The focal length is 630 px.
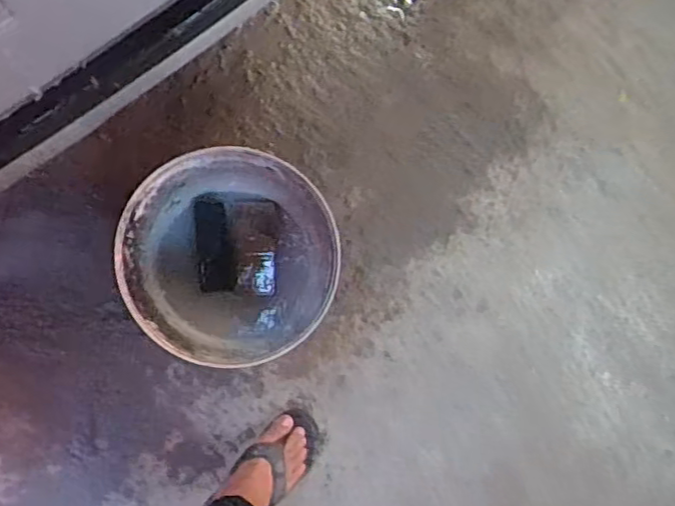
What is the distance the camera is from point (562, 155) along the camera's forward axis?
4.044 ft

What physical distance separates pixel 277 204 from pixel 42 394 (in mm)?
516

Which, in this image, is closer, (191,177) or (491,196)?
(191,177)

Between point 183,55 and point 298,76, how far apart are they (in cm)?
49.6

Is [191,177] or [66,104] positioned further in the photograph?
[191,177]

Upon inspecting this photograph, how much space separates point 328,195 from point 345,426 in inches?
16.62

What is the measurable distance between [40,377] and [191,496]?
33.0cm

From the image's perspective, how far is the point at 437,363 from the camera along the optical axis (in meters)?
1.165

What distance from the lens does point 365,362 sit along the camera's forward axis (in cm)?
116.0

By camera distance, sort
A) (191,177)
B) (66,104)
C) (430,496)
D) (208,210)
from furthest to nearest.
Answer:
1. (430,496)
2. (208,210)
3. (191,177)
4. (66,104)

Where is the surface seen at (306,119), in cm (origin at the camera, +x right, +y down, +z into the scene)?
(-5.7, -24.8, 117.6)

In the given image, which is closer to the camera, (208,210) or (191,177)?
(191,177)

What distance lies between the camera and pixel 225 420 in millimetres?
1124

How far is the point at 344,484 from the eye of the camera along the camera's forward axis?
1116 millimetres

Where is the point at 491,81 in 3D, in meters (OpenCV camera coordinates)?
(0.307, -0.343, 1.266)

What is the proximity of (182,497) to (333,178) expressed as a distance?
62.3 cm

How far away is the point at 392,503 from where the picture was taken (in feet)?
3.733

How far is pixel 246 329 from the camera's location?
41.40 inches

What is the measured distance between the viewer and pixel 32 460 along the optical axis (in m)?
1.063

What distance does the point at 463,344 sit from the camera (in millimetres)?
1190

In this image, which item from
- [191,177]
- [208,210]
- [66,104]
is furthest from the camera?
[208,210]

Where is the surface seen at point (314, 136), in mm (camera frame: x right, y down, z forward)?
(-42, -217, 1177)

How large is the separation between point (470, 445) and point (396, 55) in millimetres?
759
